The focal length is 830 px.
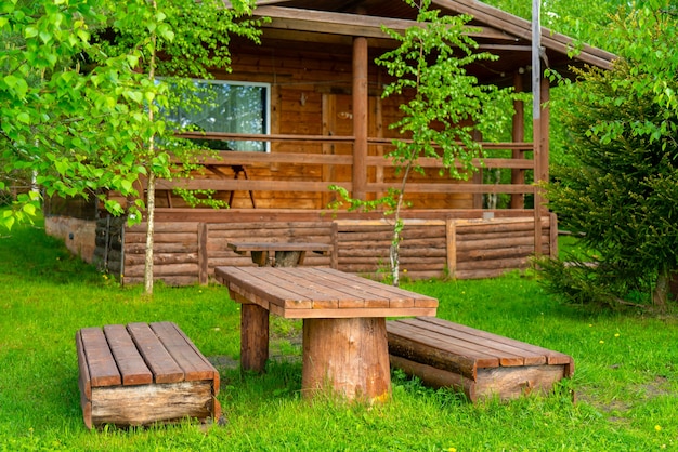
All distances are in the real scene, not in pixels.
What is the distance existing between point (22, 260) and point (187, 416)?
38.9ft

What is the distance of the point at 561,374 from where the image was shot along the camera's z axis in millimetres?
5816

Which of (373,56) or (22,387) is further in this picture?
(373,56)

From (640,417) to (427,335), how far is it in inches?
64.7

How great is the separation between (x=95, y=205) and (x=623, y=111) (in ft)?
30.1

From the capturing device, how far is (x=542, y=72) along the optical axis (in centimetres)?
1630

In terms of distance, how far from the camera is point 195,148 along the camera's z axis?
11906mm

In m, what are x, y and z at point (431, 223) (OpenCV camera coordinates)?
(1.61, -0.05, 14.52)

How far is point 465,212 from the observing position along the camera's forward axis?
1508 cm

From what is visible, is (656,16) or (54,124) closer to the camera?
(54,124)

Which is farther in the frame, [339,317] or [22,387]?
[22,387]

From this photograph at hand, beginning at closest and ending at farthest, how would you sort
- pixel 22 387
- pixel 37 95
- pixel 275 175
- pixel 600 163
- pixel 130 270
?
pixel 37 95, pixel 22 387, pixel 600 163, pixel 130 270, pixel 275 175

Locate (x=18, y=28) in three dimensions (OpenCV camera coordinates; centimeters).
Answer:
(-182, -113, 476)

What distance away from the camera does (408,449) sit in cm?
492

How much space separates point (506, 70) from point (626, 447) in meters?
13.4

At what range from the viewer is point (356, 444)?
4949mm

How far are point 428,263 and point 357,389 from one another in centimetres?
902

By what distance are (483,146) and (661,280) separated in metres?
6.03

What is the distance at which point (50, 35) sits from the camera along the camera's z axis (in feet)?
14.1

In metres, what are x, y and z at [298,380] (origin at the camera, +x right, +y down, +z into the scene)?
(-0.33, 1.24, 6.73)

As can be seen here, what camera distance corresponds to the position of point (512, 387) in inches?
226

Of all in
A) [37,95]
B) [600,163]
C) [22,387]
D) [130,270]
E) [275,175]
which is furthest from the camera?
[275,175]

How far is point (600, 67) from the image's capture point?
1538 cm
